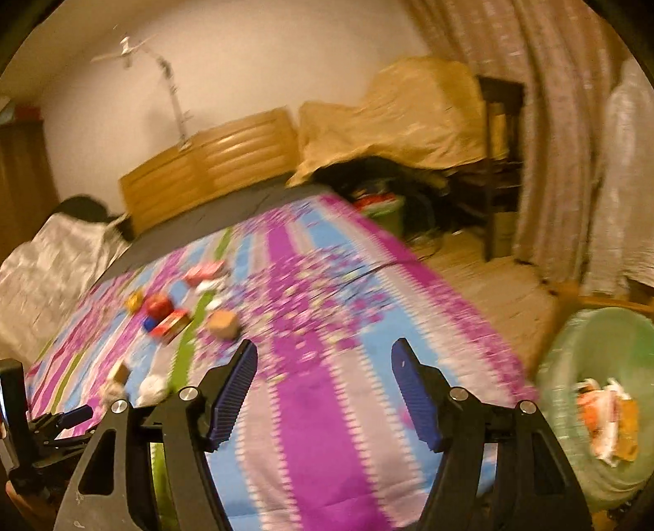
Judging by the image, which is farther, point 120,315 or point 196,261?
point 196,261

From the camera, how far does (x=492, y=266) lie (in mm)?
1167

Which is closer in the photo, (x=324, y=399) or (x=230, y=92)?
(x=324, y=399)

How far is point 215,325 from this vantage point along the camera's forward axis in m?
0.374

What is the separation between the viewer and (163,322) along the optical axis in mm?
440

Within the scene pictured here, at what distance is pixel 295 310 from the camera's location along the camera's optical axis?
404 mm

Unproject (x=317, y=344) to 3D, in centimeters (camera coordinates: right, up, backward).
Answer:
(-1.3, -10.4, -32.6)

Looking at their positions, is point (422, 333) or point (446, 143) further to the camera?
point (446, 143)

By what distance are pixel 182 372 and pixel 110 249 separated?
162.0 centimetres

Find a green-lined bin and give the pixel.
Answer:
(595, 410)

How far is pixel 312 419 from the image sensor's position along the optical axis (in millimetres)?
230

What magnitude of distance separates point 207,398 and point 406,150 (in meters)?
1.393

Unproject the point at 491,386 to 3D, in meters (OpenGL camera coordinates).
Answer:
(0.169, -0.121, -0.200)

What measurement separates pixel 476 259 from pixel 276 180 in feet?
4.515

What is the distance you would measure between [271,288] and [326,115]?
4.575 feet

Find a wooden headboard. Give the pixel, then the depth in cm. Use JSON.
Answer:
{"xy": [208, 164], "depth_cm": 169.0}

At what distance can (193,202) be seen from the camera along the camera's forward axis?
1.760 meters

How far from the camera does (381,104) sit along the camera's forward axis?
57.31 inches

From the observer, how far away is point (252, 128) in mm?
1675

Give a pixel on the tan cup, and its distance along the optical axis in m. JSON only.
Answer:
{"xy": [223, 324], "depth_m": 0.370}
